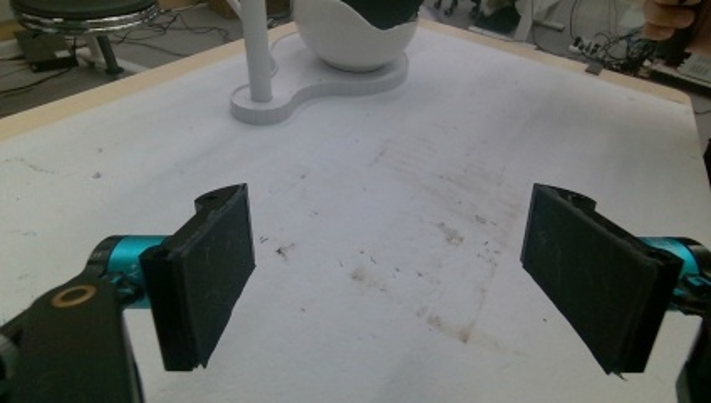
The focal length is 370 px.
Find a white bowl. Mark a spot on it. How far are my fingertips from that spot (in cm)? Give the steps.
Where the fingertips would meet: at (386, 225), depth ≈ 11.4 cm
White bowl: at (356, 46), depth ≈ 36.9 cm
Ahead = object depth - fingertip depth = 36.9 - 11.4 = 25.5 cm
Right of the fingertips ≈ -0.9 cm
Down from the fingertips ≈ -16.5 cm
Total distance = √(ahead² + right² + down²) = √(25.5² + (-0.9)² + (-16.5)²) = 30.4 cm
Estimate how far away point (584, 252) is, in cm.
8.2
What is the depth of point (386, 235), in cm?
25.0
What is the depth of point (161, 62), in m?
1.841
